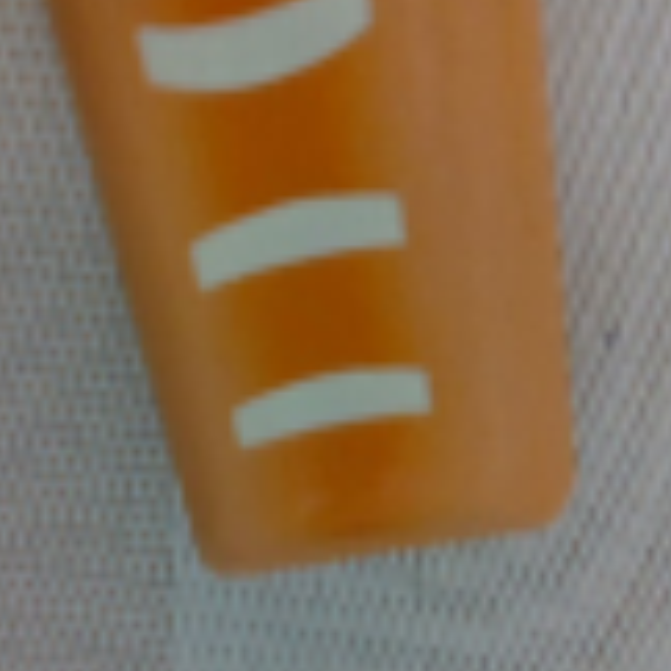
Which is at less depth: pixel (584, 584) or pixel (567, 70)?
Pixel (567, 70), it seems.
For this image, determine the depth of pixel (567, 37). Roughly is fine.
About 133 mm from the camera.
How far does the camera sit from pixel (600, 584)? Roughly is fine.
Somewhere near 166 mm.
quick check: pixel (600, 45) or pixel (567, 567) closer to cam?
Pixel (600, 45) is closer to the camera.
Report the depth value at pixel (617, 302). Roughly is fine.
Maybe 147 mm.
